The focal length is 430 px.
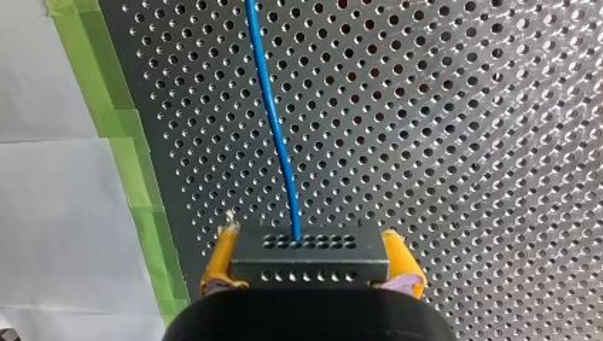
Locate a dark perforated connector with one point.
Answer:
(309, 249)

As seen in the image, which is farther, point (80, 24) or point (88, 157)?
point (88, 157)

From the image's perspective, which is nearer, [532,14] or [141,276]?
[532,14]

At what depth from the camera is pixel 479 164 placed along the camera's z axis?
398mm

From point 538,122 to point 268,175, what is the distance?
0.251 meters

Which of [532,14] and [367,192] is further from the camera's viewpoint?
[367,192]

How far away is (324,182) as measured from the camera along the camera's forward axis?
43.2 centimetres

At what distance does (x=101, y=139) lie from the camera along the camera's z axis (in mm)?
445

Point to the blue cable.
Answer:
(275, 121)

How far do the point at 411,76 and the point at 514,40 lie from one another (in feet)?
0.275

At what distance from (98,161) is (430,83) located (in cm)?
34.5

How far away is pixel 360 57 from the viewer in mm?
373

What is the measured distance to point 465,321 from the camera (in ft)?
1.554

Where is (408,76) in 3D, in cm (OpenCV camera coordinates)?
(9.2, -9.3, 37.4)

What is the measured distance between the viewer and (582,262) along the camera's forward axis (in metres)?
0.424

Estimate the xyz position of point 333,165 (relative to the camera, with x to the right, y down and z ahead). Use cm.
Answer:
(3.0, -1.7, 41.9)

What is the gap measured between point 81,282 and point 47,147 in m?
0.187

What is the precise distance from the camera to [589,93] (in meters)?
0.359

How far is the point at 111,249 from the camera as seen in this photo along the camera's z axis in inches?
20.10
